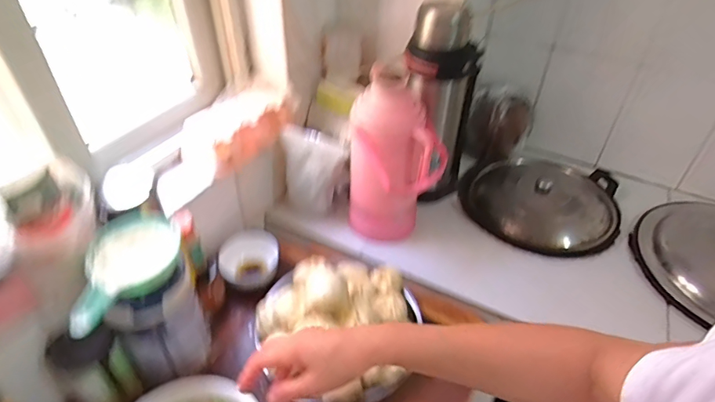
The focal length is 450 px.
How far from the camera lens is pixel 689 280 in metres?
0.903

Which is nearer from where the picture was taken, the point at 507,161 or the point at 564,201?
the point at 564,201

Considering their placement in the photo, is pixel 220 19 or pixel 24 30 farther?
pixel 220 19

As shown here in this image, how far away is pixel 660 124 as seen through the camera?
3.949ft

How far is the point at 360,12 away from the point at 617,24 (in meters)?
0.618

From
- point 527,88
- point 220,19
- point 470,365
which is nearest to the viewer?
point 470,365

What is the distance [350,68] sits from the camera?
1.058 meters

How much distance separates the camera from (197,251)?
79.8 centimetres

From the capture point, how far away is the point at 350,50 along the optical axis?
3.445 ft

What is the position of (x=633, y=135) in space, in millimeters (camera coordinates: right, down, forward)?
(820, -193, 1302)

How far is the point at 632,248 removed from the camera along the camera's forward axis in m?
0.999

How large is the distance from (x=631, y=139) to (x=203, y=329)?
4.181ft

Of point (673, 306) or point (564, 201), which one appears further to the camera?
point (564, 201)

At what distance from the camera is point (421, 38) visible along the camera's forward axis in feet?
2.846

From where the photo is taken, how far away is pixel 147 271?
0.648m

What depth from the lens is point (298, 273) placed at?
0.839m

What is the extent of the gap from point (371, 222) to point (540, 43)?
62.6cm

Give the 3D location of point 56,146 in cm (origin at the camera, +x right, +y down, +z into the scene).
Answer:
(-44.1, -8.0, 66.8)

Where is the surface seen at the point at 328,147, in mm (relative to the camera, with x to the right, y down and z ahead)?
(-57, -110, 920)

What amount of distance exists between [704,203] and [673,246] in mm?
251

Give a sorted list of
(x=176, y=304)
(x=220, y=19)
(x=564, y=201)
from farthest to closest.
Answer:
(x=564, y=201)
(x=220, y=19)
(x=176, y=304)

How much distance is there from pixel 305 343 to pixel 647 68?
1.086m

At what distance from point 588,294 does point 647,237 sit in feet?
0.680
